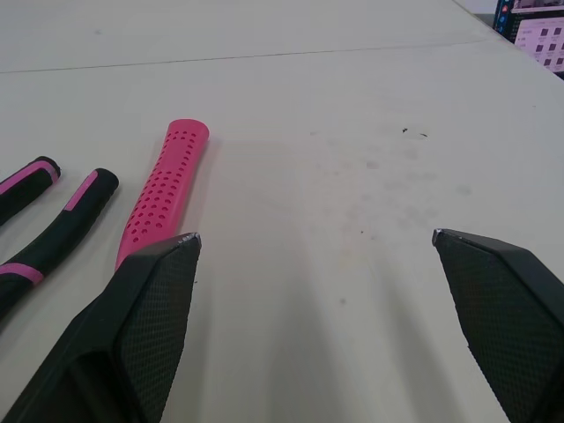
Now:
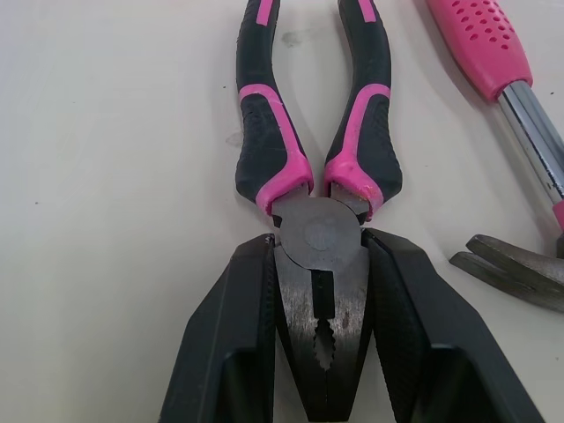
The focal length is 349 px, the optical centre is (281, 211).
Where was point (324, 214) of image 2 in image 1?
out of view
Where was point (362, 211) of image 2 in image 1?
out of view
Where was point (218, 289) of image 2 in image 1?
on the gripper
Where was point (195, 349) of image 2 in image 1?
on the gripper
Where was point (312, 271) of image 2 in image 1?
out of view
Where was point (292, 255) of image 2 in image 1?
out of view
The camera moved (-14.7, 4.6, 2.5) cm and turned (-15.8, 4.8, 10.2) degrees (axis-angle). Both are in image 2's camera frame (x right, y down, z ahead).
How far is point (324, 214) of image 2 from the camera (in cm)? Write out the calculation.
Match in image 1: out of view, so can't triangulate
Depth by eye ≈ 8.9 cm
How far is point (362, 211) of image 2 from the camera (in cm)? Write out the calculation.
Match in image 1: out of view, so can't triangulate
Depth by eye ≈ 9.6 cm
